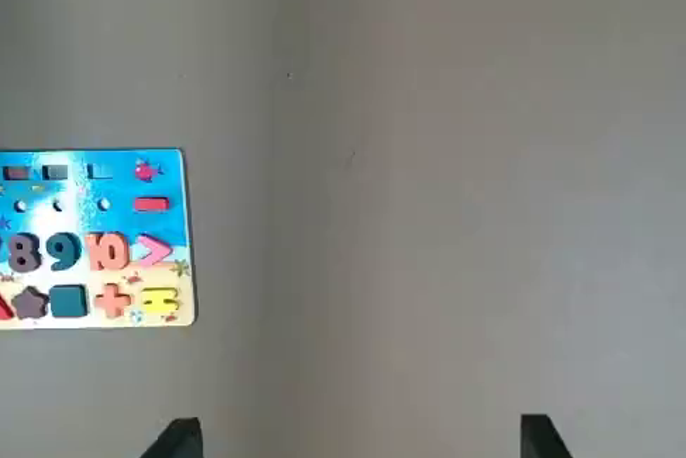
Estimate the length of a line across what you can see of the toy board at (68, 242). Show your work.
Physical span: about 17.8 cm
Edge pixels: (67, 151), (69, 326)
Span in the image = sqrt((69 - 67)^2 + (326 - 151)^2) = 175 px
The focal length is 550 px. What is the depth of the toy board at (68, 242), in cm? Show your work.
Distance = focal length * physical span / span in the image = 550 * 17.8 / 175 = 55.9 cm
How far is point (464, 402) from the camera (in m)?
0.57
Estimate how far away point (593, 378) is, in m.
0.56
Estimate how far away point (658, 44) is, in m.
0.51
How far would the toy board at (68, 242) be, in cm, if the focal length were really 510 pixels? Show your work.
Distance = focal length * physical span / span in the image = 510 * 17.8 / 175 = 51.9 cm
